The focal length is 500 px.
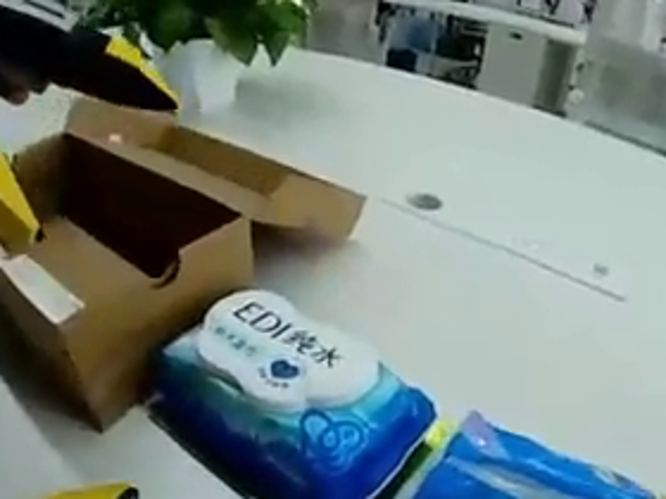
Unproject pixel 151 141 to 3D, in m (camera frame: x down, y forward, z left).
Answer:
(-0.134, 0.586, 0.227)

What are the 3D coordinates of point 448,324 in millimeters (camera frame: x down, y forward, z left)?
(61, 393, -92)

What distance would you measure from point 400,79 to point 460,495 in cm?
101.4

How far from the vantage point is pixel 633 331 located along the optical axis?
39.2 cm

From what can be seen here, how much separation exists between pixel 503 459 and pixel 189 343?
0.181 metres

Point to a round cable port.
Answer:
(424, 203)

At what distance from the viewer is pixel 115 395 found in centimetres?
28.4

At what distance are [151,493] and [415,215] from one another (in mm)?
395

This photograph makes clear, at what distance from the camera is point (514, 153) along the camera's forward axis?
2.441 ft

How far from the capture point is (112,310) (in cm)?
26.3

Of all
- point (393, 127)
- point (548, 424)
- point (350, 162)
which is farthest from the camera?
point (393, 127)

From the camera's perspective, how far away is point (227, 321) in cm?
28.8

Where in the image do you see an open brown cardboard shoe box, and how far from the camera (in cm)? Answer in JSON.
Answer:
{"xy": [115, 253], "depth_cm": 44.5}

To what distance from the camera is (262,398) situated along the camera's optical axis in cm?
23.7

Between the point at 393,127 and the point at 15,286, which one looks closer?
the point at 15,286

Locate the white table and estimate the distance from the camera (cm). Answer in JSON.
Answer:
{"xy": [607, 343], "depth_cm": 37.9}

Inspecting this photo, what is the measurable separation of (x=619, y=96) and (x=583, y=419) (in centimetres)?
188.0

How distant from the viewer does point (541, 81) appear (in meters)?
2.929

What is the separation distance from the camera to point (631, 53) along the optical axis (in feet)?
5.348

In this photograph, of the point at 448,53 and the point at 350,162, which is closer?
the point at 350,162
